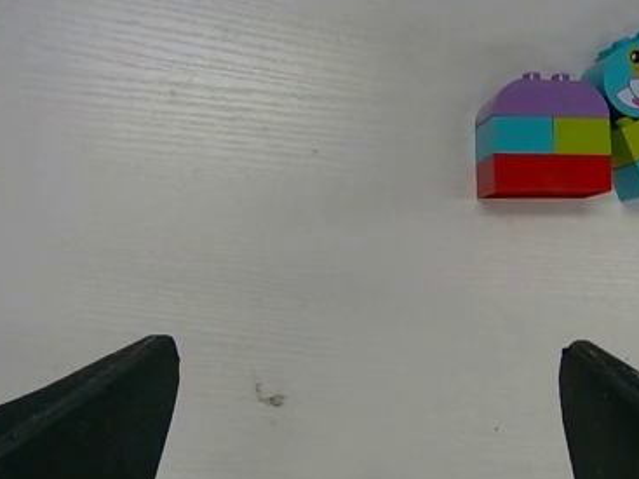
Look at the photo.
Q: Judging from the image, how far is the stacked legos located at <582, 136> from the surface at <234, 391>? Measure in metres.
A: 0.218 meters
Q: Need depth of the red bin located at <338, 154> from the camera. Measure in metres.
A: I don't see the red bin anywhere in the frame.
